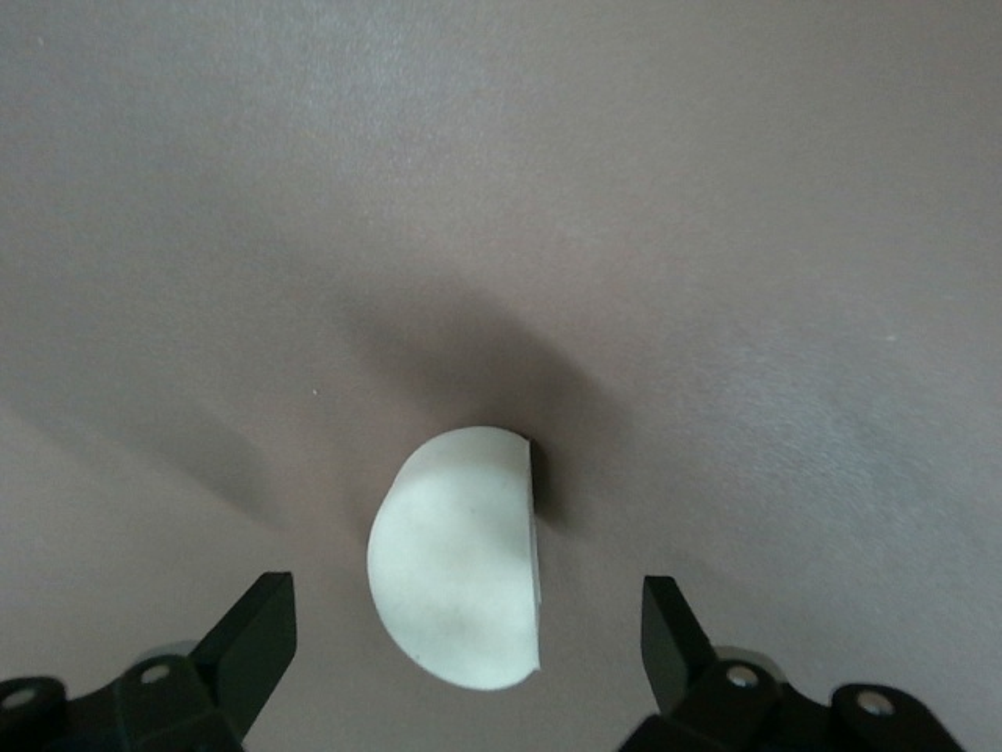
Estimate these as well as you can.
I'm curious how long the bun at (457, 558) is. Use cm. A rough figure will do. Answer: About 7 cm.
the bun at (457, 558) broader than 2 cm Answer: Yes.
